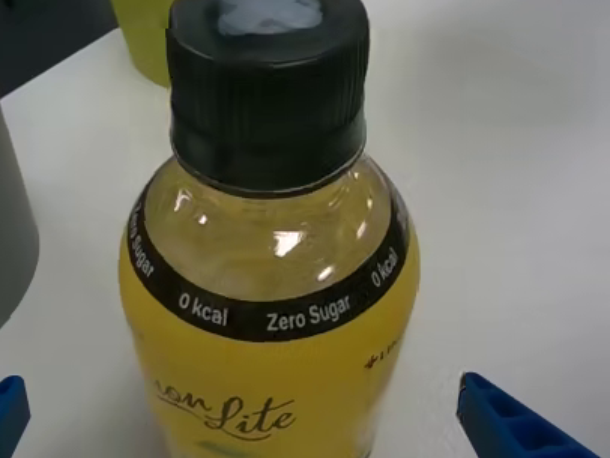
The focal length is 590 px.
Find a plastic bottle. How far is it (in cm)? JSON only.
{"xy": [266, 295], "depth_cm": 9.8}
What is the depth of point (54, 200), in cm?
35.6
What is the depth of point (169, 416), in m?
0.134
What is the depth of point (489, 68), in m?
0.434
